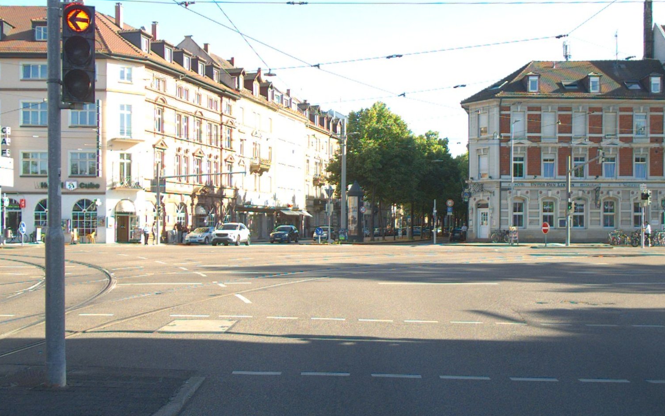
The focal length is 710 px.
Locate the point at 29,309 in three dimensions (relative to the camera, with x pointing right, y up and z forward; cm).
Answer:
(-486, -156, 1155)

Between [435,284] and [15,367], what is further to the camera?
[435,284]

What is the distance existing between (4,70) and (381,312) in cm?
5501

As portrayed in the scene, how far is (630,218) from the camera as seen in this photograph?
5742 cm

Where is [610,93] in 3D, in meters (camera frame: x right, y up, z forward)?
(22.55, 8.88, 57.51)

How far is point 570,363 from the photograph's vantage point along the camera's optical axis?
778cm

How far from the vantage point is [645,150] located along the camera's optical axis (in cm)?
5757

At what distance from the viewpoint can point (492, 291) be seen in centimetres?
1495

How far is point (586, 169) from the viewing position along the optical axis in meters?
57.7

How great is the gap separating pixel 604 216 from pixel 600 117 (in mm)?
8833

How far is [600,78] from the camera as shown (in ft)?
190

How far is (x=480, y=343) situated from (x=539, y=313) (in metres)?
3.36

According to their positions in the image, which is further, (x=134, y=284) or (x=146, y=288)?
(x=134, y=284)

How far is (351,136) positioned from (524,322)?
59456mm

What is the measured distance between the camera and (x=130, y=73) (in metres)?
58.8

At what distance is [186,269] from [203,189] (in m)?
48.8

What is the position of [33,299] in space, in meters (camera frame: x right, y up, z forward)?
(-5.39, -1.58, 12.99)

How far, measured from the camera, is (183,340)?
8.50 metres

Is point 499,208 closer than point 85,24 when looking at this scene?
No

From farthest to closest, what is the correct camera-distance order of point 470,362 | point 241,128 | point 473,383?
1. point 241,128
2. point 470,362
3. point 473,383

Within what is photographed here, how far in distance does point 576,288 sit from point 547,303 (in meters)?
3.12

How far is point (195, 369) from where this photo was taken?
23.1ft

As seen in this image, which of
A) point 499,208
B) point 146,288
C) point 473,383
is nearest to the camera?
point 473,383
